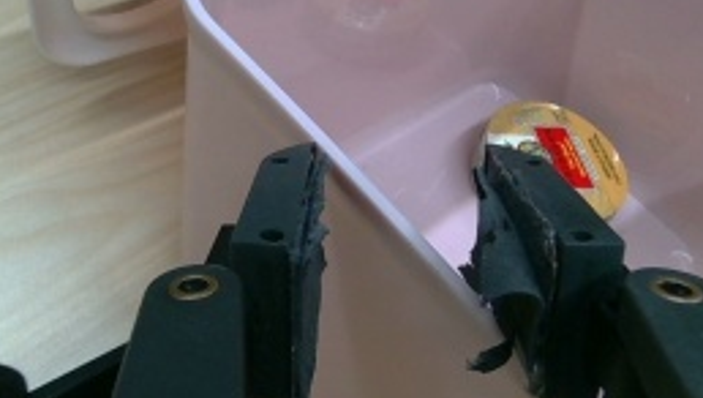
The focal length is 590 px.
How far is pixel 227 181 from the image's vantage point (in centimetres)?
14.0

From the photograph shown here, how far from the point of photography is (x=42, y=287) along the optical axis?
8.10 inches

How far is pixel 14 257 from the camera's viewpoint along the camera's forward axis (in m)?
0.21

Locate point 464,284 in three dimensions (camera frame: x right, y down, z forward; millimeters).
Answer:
(16, 12, 83)

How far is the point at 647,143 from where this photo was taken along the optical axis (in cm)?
28.1

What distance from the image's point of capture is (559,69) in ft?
0.98

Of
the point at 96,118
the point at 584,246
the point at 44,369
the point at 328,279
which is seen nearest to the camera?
the point at 584,246

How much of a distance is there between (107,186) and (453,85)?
0.550 ft

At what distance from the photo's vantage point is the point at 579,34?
0.28m

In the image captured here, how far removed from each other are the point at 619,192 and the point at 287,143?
212mm

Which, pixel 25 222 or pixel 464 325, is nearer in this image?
pixel 464 325

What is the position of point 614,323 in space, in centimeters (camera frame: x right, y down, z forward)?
(3.1, 1.5, 7.1)

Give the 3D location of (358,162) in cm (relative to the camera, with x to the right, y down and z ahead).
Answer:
(0.3, -1.7, 26.8)

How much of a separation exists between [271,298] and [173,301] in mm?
12

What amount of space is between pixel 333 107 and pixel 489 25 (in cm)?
8.9

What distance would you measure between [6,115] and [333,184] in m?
0.20

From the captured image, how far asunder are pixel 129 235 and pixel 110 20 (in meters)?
0.09

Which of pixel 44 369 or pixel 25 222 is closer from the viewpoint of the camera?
pixel 44 369

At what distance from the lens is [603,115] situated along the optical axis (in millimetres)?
293

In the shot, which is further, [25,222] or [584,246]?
[25,222]

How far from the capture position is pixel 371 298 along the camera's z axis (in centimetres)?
10.1

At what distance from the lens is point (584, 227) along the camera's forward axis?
76 millimetres

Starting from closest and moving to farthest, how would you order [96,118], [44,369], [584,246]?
1. [584,246]
2. [44,369]
3. [96,118]
